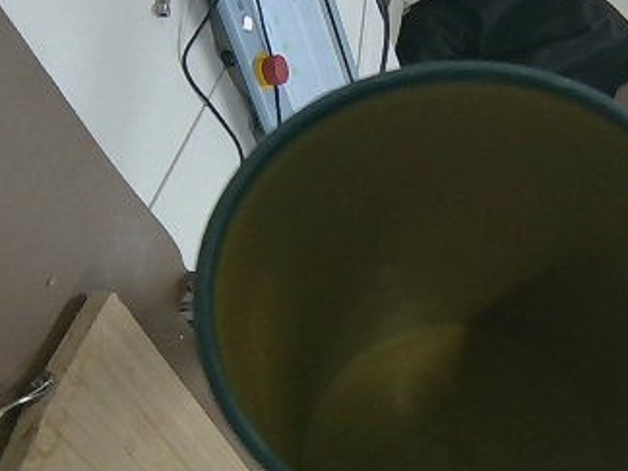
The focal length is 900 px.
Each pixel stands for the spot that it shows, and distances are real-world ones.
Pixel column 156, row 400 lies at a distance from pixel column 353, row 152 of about 45 centimetres.
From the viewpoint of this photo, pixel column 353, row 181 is 14 centimetres away.
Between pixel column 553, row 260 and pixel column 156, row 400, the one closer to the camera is pixel column 553, row 260.
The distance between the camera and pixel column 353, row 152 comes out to 14 centimetres.
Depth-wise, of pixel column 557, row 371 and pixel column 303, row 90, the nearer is pixel column 557, row 371.
